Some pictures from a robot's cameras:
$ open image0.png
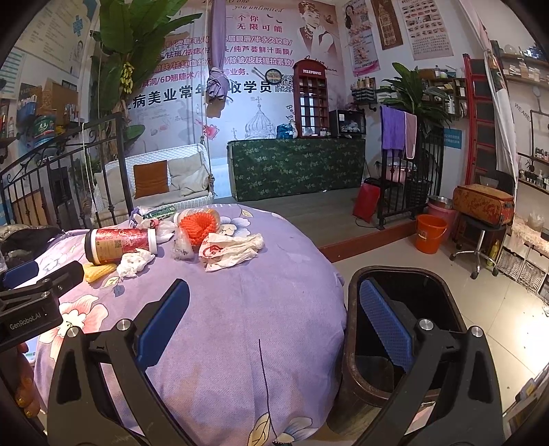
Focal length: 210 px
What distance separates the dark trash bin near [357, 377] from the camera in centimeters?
approx. 18 centimeters
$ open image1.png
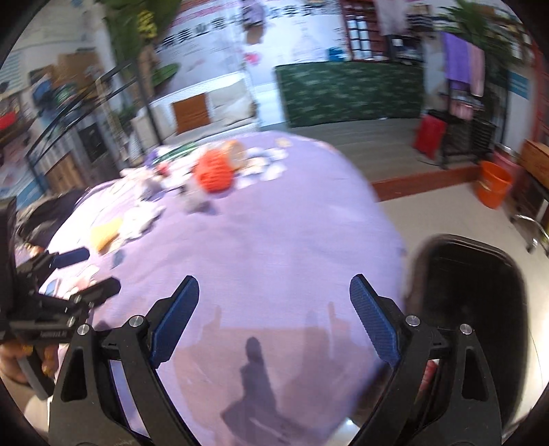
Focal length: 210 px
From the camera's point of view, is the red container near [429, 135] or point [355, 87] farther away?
point [355, 87]
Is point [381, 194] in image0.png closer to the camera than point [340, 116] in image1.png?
yep
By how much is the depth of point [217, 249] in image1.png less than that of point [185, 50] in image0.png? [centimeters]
165 centimeters
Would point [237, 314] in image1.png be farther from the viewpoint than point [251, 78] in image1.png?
nope
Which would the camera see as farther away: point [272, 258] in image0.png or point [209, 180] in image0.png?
point [209, 180] in image0.png
